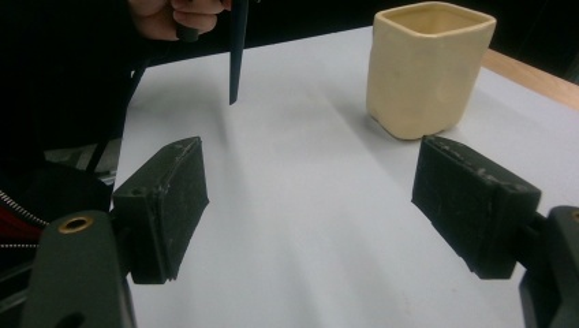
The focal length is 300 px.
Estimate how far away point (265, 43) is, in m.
0.58
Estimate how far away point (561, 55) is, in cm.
118.1
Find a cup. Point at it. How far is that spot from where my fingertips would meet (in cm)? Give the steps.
Where the fingertips would meet: at (312, 181), depth ~ 11.2 cm
Cup: at (433, 36), depth ~ 23.4 cm
Ahead = object depth - fingertip depth = 23.4 - 11.2 = 12.2 cm
Right of the fingertips ~ 10.6 cm
Down from the fingertips ~ -10.8 cm
Distance = sqrt(ahead**2 + right**2 + down**2) = sqrt(12.2**2 + 10.6**2 + (-10.8)**2) = 19.4 cm
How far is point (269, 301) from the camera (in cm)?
19.8
